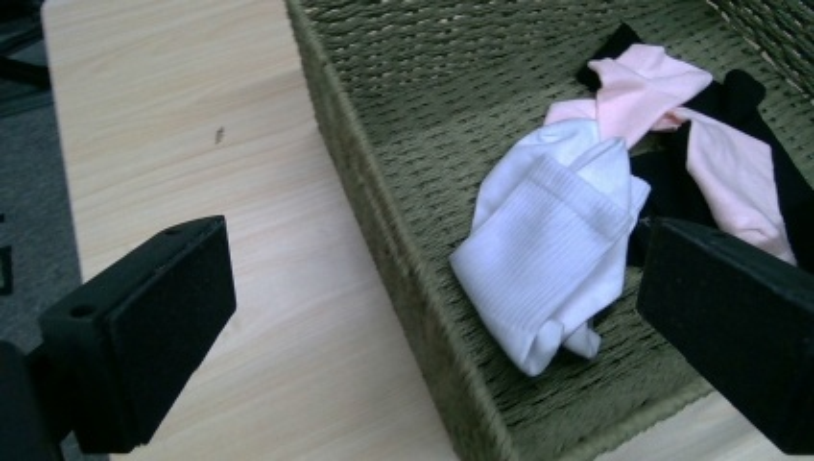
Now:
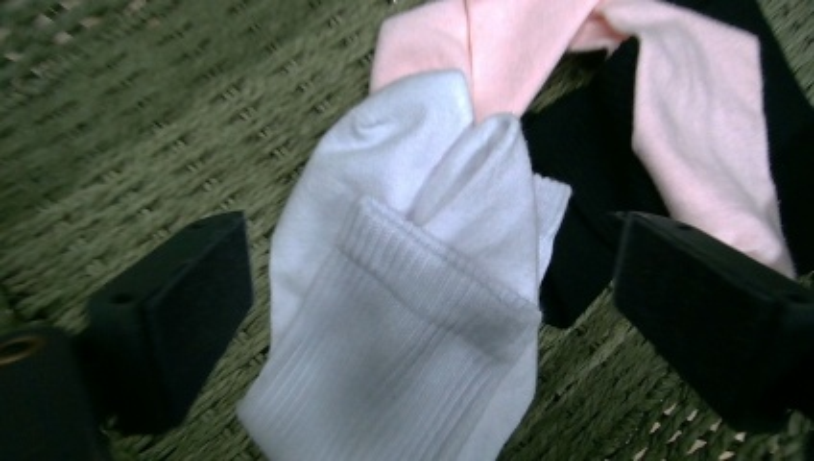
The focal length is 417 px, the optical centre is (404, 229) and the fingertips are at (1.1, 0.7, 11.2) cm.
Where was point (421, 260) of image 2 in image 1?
[575, 182]
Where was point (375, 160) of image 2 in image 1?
[549, 147]
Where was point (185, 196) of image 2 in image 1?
[438, 158]
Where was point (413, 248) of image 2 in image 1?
[571, 176]
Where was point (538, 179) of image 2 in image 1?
[633, 176]
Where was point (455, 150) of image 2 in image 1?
[591, 150]
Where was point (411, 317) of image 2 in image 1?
[565, 210]
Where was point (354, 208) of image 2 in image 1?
[539, 159]
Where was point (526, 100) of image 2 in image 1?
[629, 142]
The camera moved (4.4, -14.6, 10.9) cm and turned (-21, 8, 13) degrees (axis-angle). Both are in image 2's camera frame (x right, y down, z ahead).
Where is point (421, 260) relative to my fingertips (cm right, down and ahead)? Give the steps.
Same point in image 1: (575, 182)
Lens distortion: small
With the camera's turn undone = (575, 182) rotated by (21, -8, -13) degrees = (494, -16)
Parallax in y = -16 − 260 = -276 px
Pixels from centre = -16 − 229 = -245 px
Depth = (focal length × move down − pixels from centre × move ahead) / parallax = (417 × (-14.6) − (-245) × 10.9) / (-276) = (-6088.2 − (-2670.5)) / (-276) = -3417.7 / (-276) = 12.4 cm
Right of the camera = (x − centre x) × depth / focal length = (421 − 404) × 12.4 / 417 = 0.5 cm
Down from the camera = (y − centre y) × depth / focal length = (260 − 229) × 12.4 / 417 = 0.9 cm
Offset = (right, down, depth) − fingertips = (0.5, 0.9, 12.4) − (1.1, 0.7, 11.2) = (-0.6, 0.2, 1.2) cm
Would closing now pinch that exact spot? maybe
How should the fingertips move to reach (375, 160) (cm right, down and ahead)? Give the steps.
Same point in image 1: (549, 147)
Lens distortion: small
With the camera's turn undone = (549, 147) rotated by (21, -8, -13) degrees = (461, -55)
Parallax in y = -55 − 160 = -215 px
Pixels from centre = -55 − 229 = -284 px
Depth = (focal length × move down − pixels from centre × move ahead) / parallax = (417 × (-14.6) − (-284) × 10.9) / (-215) = (-6088.2 − (-3095.6)) / (-215) = -2992.6 / (-215) = 13.9 cm
Right of the camera = (x − centre x) × depth / focal length = (375 − 404) × 13.9 / 417 = -1.0 cm
Down from the camera = (y − centre y) × depth / focal length = (160 − 229) × 13.9 / 417 = -2.3 cm
Offset = (right, down, depth) − fingertips = (-1.0, -2.3, 13.9) − (1.1, 0.7, 11.2) = (-2.1, -3.0, 2.7) cm
Would closing now pinch that exact spot? no
